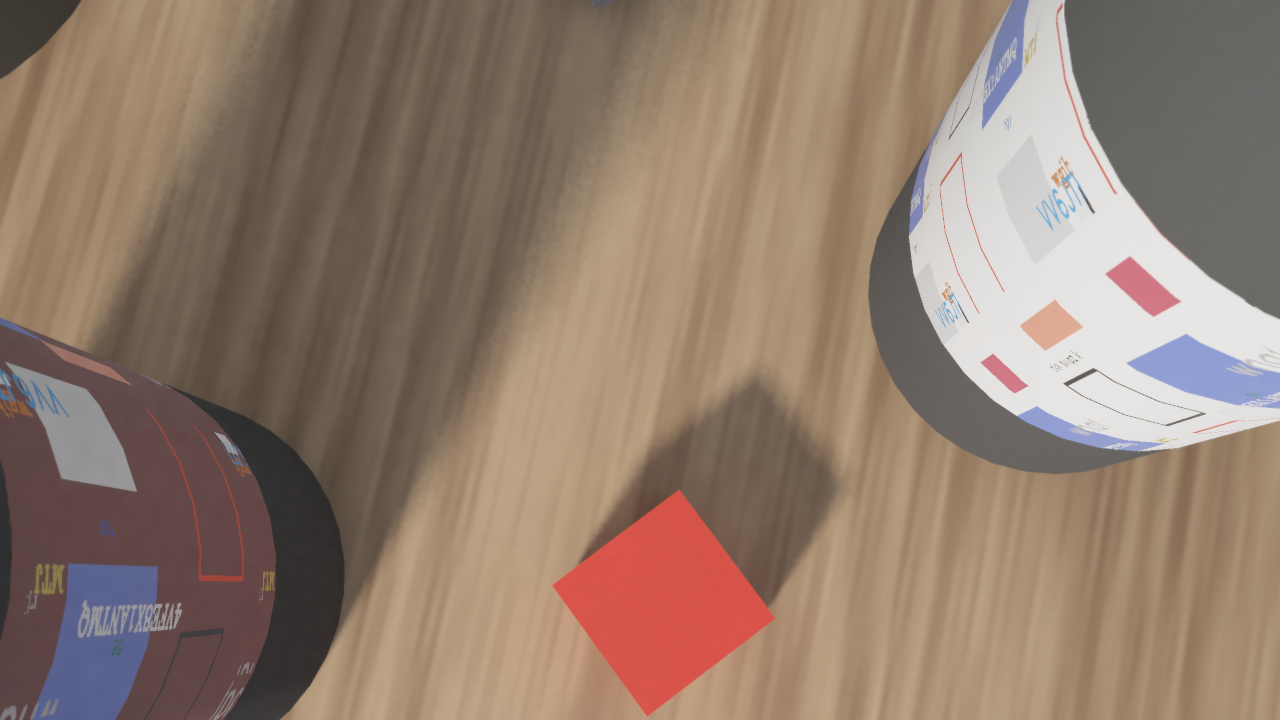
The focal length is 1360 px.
### What distance is the cube at (663, 602) from the camera at in centimeters?
20

### Depth to the spot at pixel (1075, 165), please. Report lengths in centimeters.
12

### Ranking the spot at pixel (922, 344) and the spot at pixel (157, 661) by distance from the camera, which comes out farther?
spot at pixel (922, 344)

